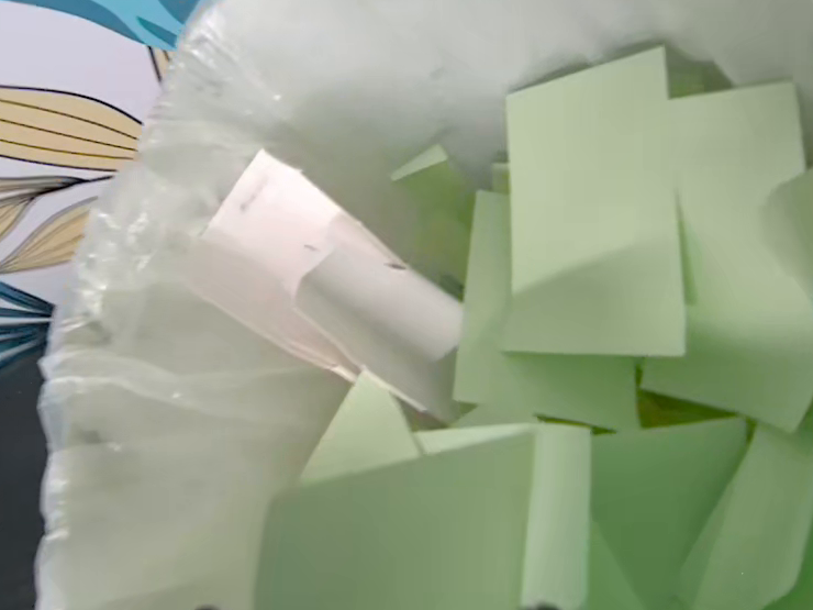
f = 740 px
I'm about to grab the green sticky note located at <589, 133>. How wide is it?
47 millimeters
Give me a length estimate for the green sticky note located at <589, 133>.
74 millimeters
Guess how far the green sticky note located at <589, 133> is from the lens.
209 millimeters
